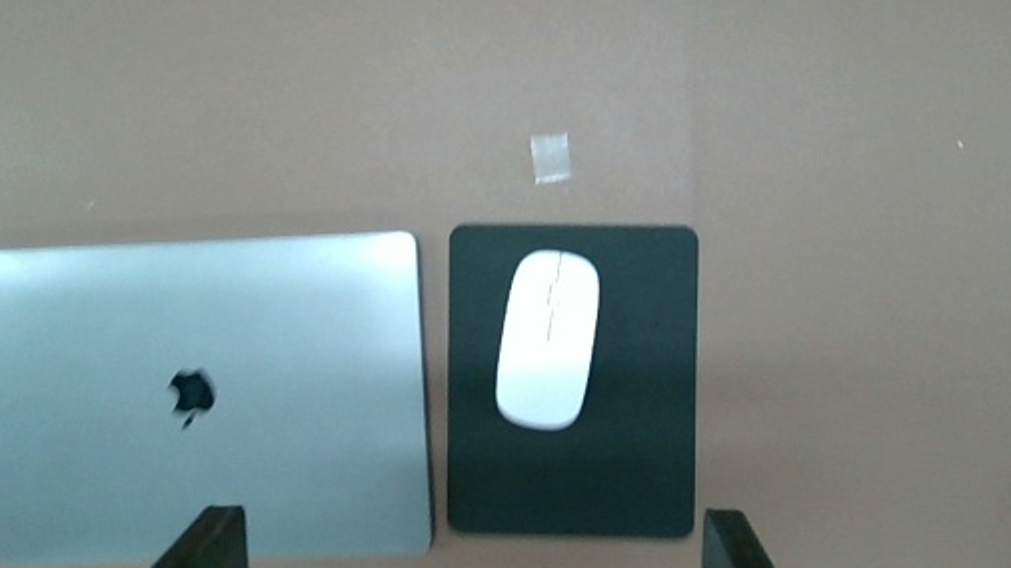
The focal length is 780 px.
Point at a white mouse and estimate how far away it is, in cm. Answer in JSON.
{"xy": [552, 305], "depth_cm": 50.8}
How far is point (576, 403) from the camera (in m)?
0.509
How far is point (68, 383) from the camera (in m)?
0.515
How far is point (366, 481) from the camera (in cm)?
50.9
